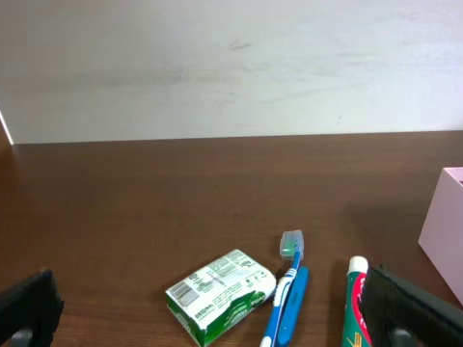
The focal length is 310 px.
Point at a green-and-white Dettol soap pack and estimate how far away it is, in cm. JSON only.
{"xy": [217, 295], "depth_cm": 25.8}
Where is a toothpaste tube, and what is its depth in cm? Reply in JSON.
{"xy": [354, 322], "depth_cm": 24.4}
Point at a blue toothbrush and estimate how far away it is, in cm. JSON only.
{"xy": [292, 241], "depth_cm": 33.3}
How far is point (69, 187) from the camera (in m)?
0.513
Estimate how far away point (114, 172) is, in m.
0.545
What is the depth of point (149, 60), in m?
0.582
